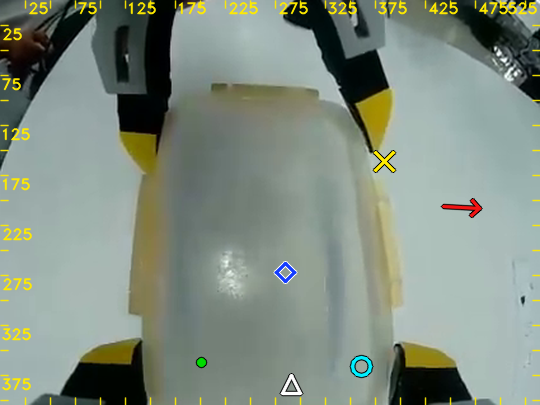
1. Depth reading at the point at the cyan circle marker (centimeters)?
12.4 centimetres
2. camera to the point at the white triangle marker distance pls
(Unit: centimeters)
11.8 centimetres
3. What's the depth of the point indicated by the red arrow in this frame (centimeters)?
23.4 centimetres
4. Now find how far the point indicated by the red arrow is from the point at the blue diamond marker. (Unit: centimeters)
24.7 centimetres
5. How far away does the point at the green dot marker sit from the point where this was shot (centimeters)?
12.0 centimetres
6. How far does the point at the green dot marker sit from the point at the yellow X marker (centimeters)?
21.9 centimetres
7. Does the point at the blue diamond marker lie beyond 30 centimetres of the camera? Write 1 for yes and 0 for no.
0
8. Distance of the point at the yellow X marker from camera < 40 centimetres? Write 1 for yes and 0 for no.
1
